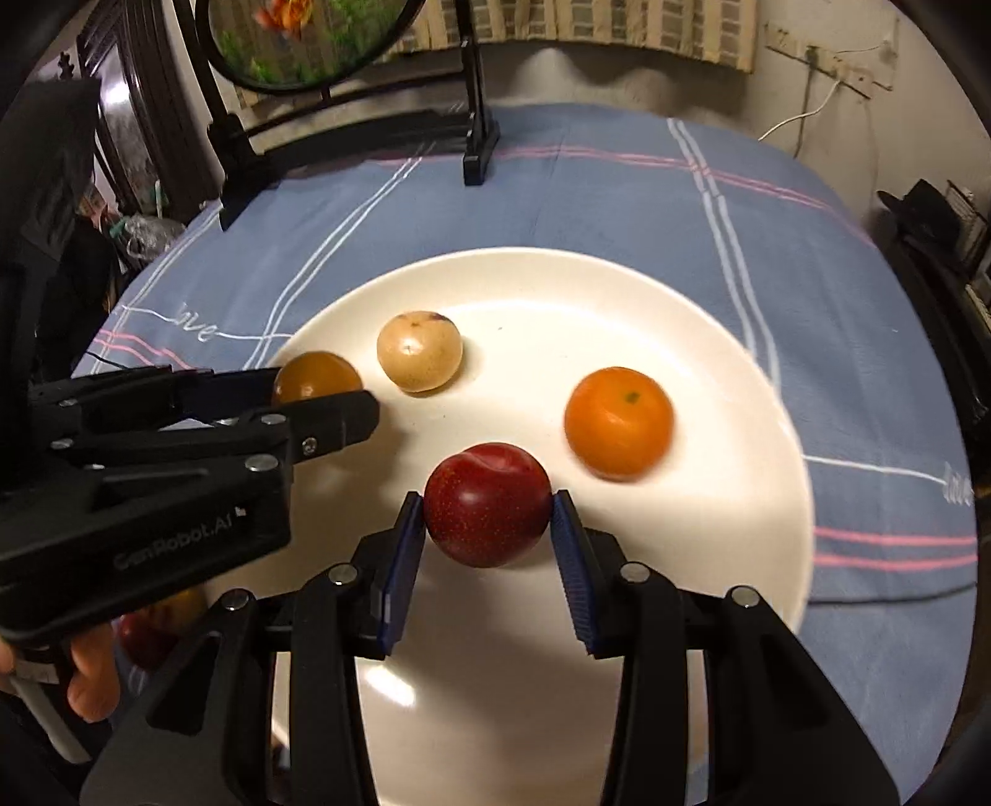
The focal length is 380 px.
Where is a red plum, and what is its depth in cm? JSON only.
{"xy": [488, 503], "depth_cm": 10.4}
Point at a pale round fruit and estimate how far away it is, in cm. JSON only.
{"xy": [420, 351], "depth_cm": 16.4}
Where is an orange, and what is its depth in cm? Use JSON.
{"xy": [618, 422], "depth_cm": 12.9}
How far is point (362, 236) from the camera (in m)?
0.281
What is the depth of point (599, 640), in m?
0.061
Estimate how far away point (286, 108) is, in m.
0.818
